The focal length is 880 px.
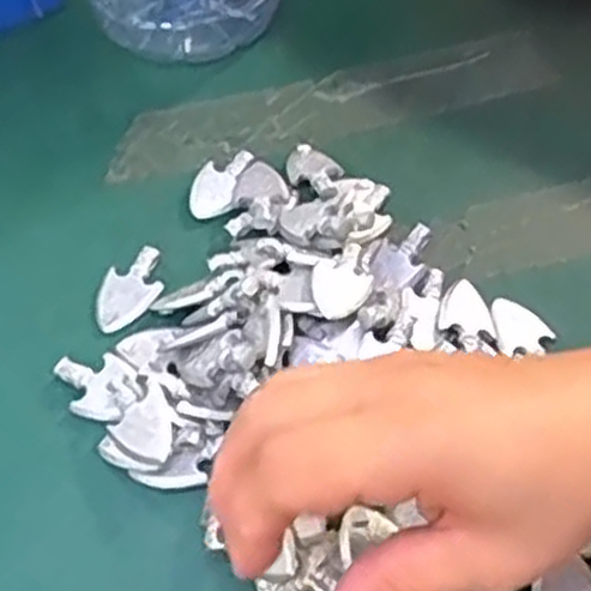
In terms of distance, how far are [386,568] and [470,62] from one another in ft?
0.969

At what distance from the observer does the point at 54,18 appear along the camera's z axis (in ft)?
1.584

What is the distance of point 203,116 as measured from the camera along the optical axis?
17.38 inches

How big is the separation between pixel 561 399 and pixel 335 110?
242 mm

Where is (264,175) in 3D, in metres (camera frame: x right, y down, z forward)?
(-0.014, -0.056, 0.411)

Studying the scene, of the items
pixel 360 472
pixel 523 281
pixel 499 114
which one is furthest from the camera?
pixel 499 114

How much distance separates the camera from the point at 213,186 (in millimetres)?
413

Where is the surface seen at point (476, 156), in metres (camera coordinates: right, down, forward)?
(0.090, -0.069, 0.428)

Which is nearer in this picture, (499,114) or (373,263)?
(373,263)

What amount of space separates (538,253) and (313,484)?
201mm

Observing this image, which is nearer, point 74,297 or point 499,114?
point 74,297

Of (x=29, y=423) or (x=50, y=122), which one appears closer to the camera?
(x=29, y=423)

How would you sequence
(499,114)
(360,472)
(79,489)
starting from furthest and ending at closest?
(499,114), (79,489), (360,472)

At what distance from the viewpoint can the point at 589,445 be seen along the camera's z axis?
0.235m

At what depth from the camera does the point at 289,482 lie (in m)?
0.233

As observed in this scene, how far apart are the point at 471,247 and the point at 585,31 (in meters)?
0.170

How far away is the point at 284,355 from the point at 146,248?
85 mm

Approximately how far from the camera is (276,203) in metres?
0.401

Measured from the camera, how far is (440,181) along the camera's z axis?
0.418 meters

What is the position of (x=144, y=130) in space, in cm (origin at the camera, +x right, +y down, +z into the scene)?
(-7.3, -8.1, 43.9)

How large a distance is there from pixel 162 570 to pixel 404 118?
0.787 feet

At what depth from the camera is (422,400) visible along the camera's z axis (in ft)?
0.766

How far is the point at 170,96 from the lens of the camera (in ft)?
1.488
